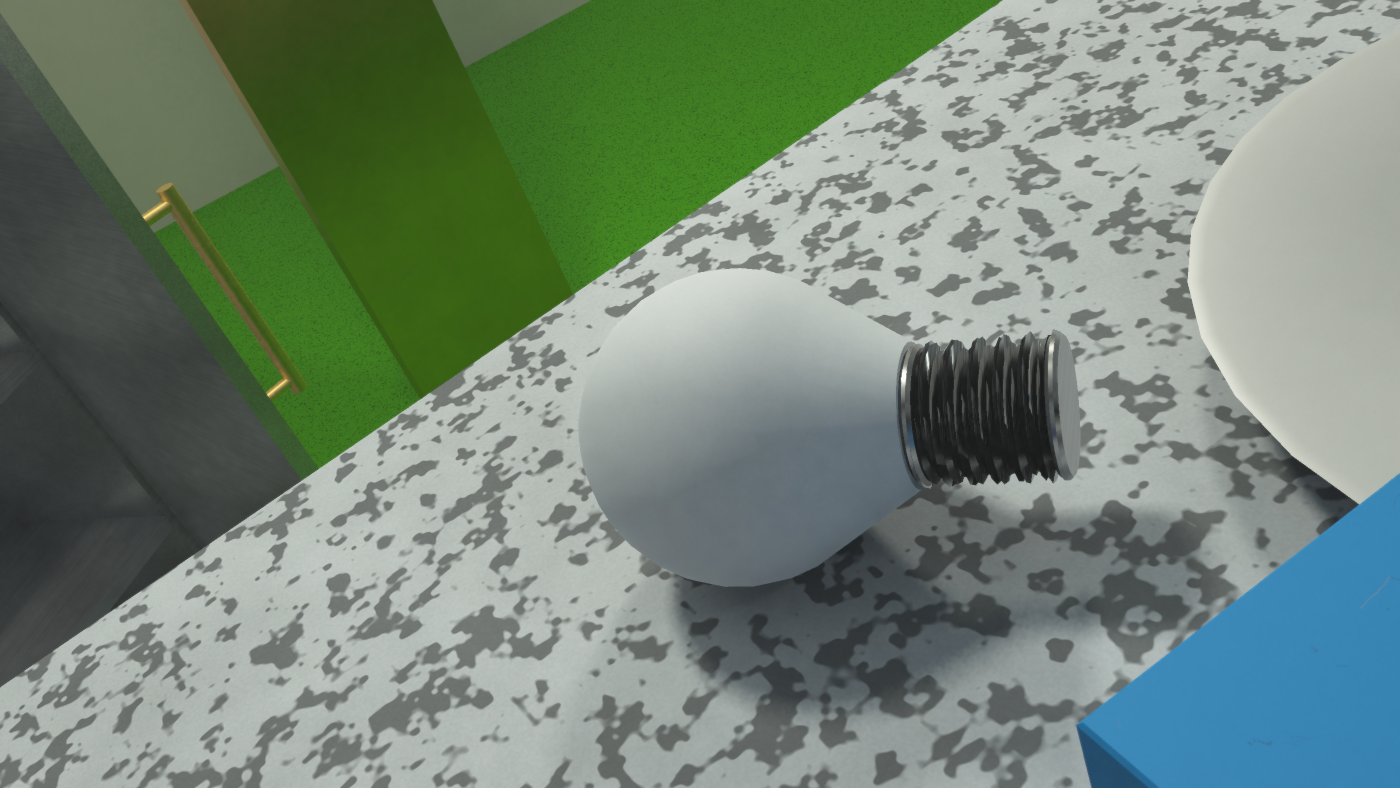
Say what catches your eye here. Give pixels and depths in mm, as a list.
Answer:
- bulb (800, 423): 205 mm

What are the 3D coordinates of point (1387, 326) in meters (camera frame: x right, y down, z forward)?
(0.124, -0.012, 0.226)

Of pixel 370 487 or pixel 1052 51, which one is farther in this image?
pixel 1052 51

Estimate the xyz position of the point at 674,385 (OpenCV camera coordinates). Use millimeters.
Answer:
(-4, -1, 207)

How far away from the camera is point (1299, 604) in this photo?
12.9 centimetres

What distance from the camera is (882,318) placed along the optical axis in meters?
0.295

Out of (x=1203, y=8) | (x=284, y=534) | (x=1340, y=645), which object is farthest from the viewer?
(x=1203, y=8)

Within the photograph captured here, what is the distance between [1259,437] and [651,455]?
11.2 cm

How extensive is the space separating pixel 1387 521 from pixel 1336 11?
25.0cm

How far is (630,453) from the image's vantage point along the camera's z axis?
211 millimetres

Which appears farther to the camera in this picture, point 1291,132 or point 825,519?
point 1291,132

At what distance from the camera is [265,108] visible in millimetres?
1223

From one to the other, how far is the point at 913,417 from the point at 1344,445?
68mm

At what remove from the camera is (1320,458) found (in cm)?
19.8

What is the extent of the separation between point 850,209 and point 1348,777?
24.0cm

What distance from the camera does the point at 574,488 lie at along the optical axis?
11.18 inches

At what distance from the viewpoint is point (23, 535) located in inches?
51.31

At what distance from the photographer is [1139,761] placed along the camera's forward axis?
0.121 meters
